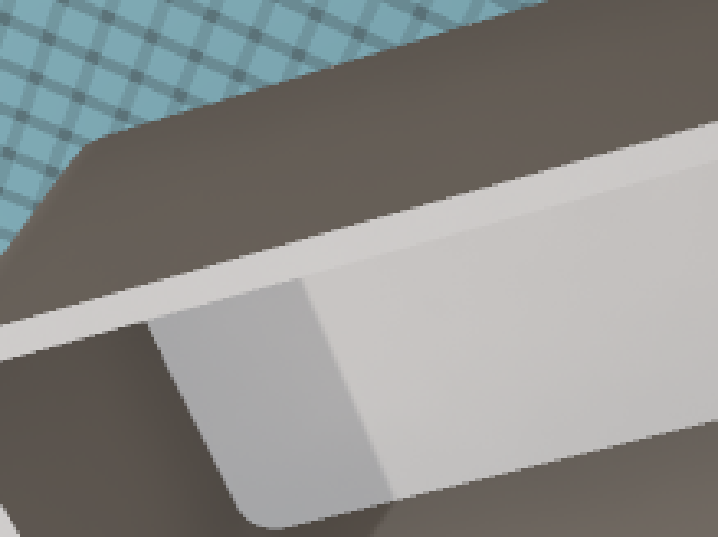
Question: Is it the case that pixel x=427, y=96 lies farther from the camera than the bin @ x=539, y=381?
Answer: No

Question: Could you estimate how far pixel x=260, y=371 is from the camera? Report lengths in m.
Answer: 0.306 m

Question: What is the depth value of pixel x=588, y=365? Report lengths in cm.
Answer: 29.8 cm

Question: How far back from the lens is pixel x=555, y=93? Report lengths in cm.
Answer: 21.4 cm

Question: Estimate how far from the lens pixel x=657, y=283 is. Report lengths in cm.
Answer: 28.6 cm

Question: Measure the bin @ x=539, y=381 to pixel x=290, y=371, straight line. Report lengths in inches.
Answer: 2.3 in

